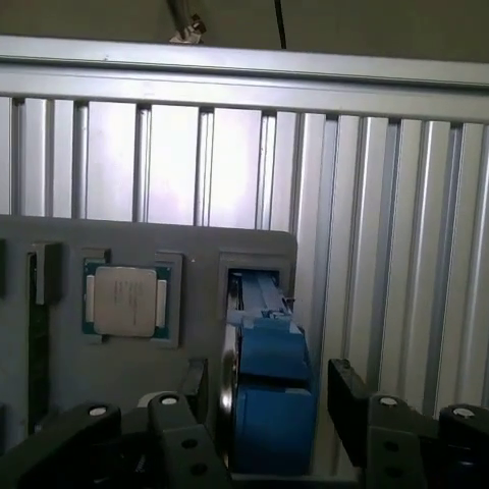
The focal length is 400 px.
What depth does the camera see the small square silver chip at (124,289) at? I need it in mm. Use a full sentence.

Relative to the camera, the small square silver chip at (124,289) sits at a depth of 236mm.

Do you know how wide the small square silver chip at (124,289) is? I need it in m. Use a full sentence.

Width-wise, the small square silver chip at (124,289) comes in at 0.037m.

